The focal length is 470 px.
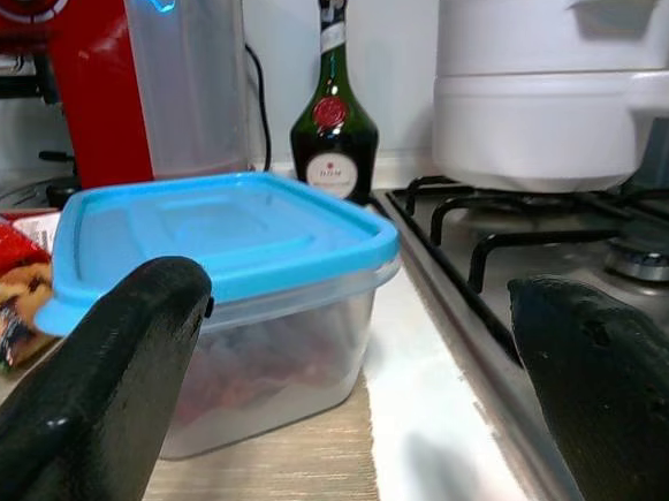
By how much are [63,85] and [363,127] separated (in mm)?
281

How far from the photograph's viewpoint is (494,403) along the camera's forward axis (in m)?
0.199

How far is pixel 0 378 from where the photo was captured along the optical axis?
219 millimetres

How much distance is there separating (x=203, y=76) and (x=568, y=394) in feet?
1.249

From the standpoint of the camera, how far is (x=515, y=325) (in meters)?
0.102

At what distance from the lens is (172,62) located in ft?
1.211

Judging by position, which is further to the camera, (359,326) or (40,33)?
(40,33)

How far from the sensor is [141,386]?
0.219 ft

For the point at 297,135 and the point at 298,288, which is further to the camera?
the point at 297,135

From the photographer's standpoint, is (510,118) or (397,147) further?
(397,147)

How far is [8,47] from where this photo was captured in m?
0.363

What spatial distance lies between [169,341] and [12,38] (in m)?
0.399

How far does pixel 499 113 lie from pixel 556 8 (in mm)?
82

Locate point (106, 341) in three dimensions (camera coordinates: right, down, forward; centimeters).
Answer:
(-3.1, 1.2, 6.3)

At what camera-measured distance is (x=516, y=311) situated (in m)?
0.101

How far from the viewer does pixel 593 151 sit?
0.374 metres

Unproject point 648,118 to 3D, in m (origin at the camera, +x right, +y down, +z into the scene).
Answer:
(0.250, -0.105, 0.373)

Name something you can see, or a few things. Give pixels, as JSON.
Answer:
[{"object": "container", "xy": [218, 285]}]
